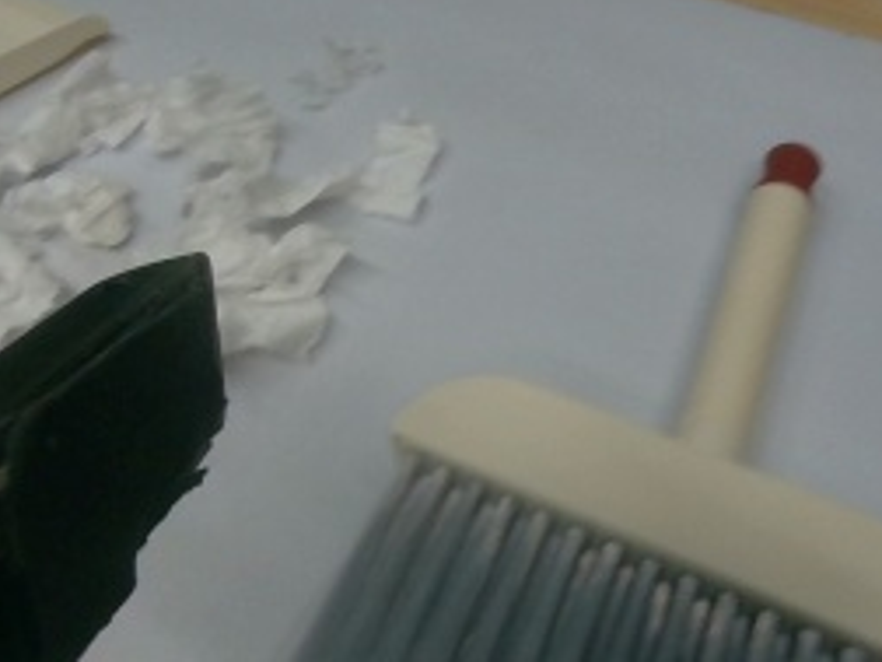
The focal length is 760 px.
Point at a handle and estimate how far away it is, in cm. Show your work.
Location: (719, 418)
Edge pixels: (723, 290), (783, 308)
Span in pixels = √((783 − 723)² + (308 − 290)²) = 63 px
Real span ≈ 2.0 cm
Depth = focal length × real span / span in pixels = 760 × 2.0 / 63 = 24.1 cm
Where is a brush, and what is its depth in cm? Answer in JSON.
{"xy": [579, 537], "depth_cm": 19.1}
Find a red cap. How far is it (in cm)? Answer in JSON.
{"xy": [789, 166], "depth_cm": 28.2}
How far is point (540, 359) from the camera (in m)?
0.245
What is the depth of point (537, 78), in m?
0.354
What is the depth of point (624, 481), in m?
0.194
